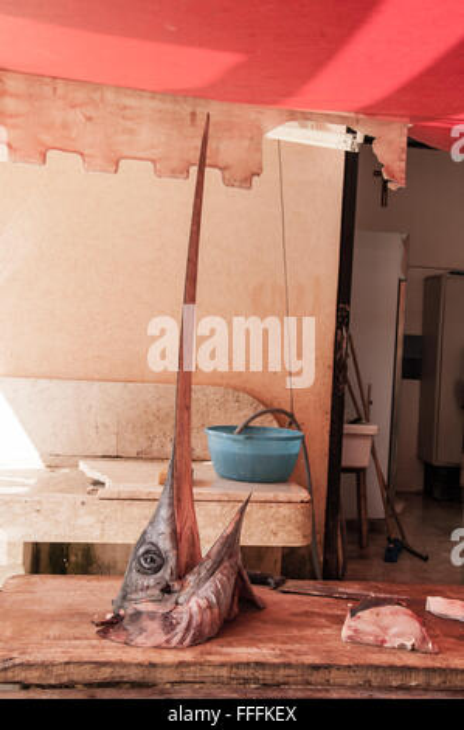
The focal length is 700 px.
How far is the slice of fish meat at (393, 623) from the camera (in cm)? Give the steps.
Edges: (341, 631), (435, 646)
Actual size: about 22.1 cm
Size in pixels = sqrt((435 - 341)^2 + (646 - 631)^2) = 95 px
Depth = focal length * actual size / size in pixels = 700 * 22.1 / 95 = 162.8 cm
